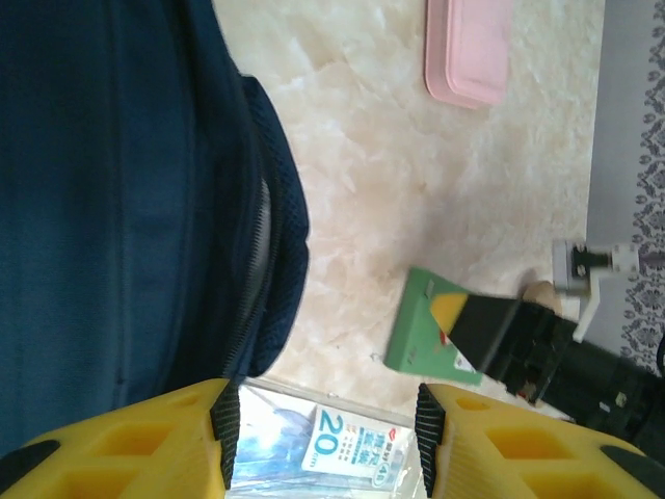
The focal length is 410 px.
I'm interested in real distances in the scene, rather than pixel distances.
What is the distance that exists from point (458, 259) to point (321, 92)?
220 millimetres

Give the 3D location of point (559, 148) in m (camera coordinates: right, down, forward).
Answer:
(0.303, -0.136, 0.525)

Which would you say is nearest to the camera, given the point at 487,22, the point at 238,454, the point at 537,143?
the point at 238,454

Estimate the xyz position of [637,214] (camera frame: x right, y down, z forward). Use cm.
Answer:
(47.6, -5.8, 61.7)

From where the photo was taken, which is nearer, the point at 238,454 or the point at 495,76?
the point at 238,454

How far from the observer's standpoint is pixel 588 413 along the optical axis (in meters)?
0.27

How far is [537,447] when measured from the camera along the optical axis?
0.07 meters

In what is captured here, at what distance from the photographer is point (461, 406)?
0.08 m

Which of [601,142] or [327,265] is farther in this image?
[601,142]

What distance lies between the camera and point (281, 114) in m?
0.27

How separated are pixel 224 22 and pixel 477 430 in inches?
10.01

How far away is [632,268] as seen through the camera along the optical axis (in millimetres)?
281

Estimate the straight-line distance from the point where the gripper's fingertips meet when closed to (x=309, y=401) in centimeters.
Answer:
22.9

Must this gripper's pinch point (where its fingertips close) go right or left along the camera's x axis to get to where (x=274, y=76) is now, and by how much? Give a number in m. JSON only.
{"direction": "left", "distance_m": 0.034}

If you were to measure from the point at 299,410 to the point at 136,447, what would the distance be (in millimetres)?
245

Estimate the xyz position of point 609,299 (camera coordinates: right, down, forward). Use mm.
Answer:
(460, 76, 655)

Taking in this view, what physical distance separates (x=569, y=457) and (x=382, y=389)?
313 mm

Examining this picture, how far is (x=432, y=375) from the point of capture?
0.38m

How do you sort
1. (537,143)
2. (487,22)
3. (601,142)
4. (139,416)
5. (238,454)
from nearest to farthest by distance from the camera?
(139,416), (238,454), (487,22), (537,143), (601,142)

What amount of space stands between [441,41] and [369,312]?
0.774 ft

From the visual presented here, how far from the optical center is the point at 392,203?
34.4 centimetres

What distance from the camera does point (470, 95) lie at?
1.177 ft

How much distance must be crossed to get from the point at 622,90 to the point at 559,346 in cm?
54.7

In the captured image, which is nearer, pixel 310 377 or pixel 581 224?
pixel 310 377

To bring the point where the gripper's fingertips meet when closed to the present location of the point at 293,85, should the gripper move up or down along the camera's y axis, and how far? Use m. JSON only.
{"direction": "up", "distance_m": 0.146}

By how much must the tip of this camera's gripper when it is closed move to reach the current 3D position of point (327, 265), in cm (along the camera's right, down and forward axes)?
(0.1, -2.5, 21.5)

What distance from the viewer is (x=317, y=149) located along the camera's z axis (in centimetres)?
29.2
